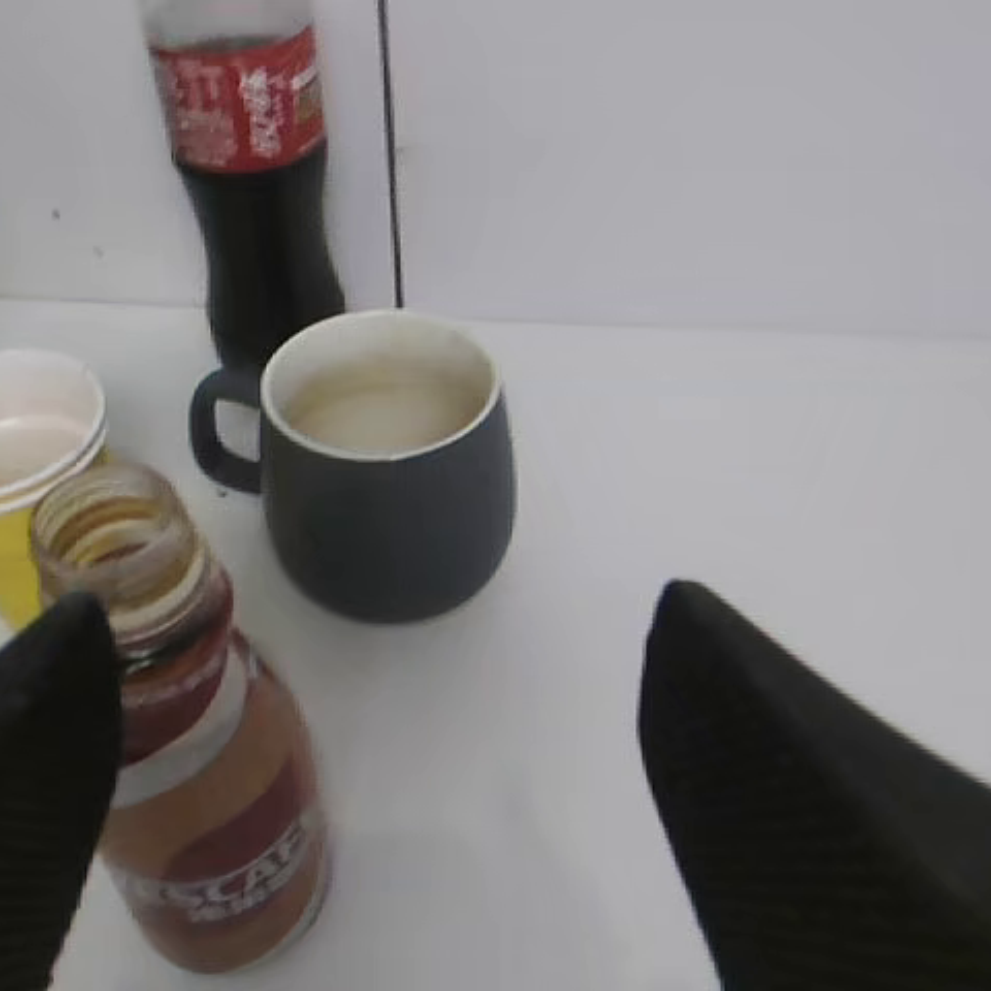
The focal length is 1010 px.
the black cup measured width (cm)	9
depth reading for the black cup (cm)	30
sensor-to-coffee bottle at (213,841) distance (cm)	22
